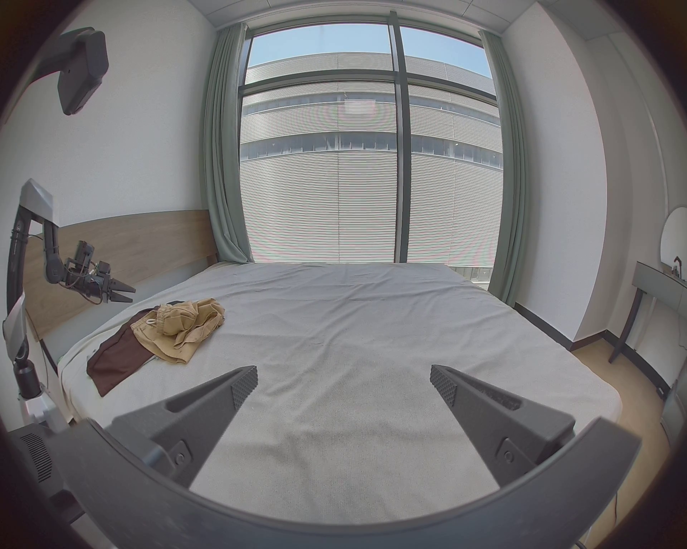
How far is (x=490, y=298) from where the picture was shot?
0.784 meters

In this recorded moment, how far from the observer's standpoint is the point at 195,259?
1208mm

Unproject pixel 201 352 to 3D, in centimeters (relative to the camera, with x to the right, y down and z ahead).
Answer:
(-43.2, 23.8, 45.4)

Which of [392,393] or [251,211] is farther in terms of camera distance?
[251,211]

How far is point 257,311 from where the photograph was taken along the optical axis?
70.5cm

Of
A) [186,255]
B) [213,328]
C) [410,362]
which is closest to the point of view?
[410,362]

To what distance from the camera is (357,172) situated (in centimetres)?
140.8

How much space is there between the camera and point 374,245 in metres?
1.586

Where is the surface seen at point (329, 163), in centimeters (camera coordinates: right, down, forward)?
(-11.3, -91.3, 138.0)

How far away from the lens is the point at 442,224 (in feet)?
4.592

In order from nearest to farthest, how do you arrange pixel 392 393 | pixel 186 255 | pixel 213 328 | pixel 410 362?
1. pixel 392 393
2. pixel 410 362
3. pixel 213 328
4. pixel 186 255

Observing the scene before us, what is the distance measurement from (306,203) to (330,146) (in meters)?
0.517

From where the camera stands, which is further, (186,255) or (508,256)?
(508,256)

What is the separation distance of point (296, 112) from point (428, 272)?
1.679m

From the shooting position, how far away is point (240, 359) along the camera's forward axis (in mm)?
453

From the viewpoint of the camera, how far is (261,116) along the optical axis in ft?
4.045

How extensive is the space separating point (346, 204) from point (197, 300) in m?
1.254

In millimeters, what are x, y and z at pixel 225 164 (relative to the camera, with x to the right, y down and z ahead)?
(-934, -881, 1191)

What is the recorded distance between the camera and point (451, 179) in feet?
4.231

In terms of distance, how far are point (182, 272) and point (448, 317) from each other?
1.632 metres

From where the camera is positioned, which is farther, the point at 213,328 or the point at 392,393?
the point at 213,328

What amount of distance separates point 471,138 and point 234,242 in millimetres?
2233

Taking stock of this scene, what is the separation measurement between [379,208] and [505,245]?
1.161 m
